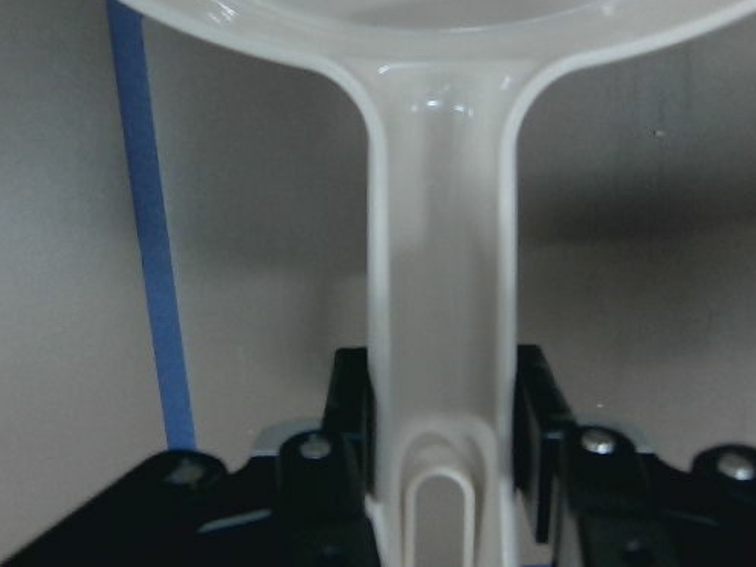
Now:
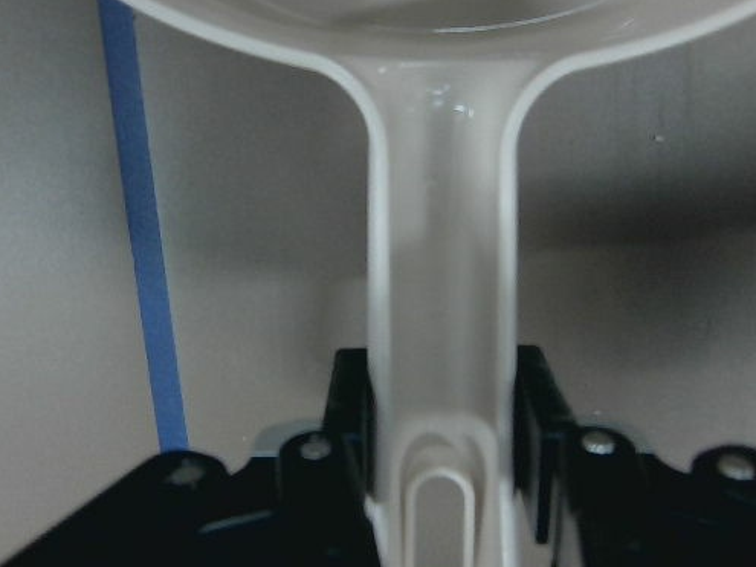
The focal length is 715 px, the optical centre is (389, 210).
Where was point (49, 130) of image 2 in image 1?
[58, 128]
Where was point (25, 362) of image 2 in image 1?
[34, 358]
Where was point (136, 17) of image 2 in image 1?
[143, 19]
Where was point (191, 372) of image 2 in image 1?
[198, 366]
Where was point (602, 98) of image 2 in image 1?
[602, 95]
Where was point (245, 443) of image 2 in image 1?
[250, 438]
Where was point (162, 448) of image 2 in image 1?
[168, 443]
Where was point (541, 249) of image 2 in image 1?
[543, 245]
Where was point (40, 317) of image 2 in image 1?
[49, 312]
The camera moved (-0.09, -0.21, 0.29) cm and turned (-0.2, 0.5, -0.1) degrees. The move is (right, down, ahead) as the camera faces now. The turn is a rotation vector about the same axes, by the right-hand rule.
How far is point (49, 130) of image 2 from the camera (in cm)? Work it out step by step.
In image 1: (58, 128)
Lens distortion: small
Corrected for the turn = (58, 128) rotated by (0.2, -0.5, 0.1) degrees = (50, 125)
Disparity in y = 125 - 130 = -5 px, too small to triangulate
Depth: about 21.6 cm
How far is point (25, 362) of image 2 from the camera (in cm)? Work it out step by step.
In image 1: (34, 358)
Lens distortion: small
Corrected for the turn = (34, 358) rotated by (0.2, -0.5, 0.1) degrees = (26, 355)
Disparity in y = 355 - 362 = -7 px, too small to triangulate
Depth: about 23.2 cm
